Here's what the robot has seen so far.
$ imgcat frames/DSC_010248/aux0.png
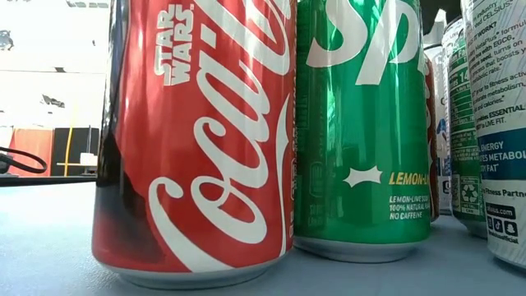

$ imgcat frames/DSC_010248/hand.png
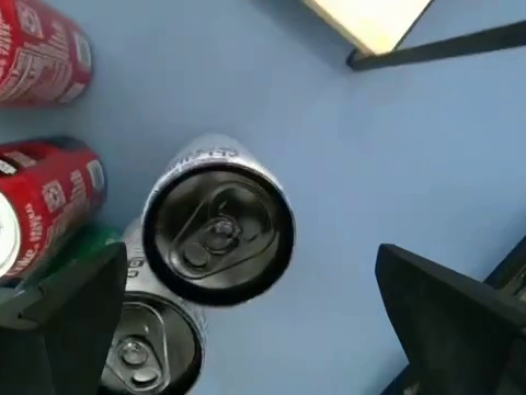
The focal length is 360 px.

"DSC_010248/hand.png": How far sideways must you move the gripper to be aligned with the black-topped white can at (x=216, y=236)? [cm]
Left 1.3 centimeters
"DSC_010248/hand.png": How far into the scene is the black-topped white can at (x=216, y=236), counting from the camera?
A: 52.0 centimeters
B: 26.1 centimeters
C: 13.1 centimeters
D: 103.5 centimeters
C: 13.1 centimeters
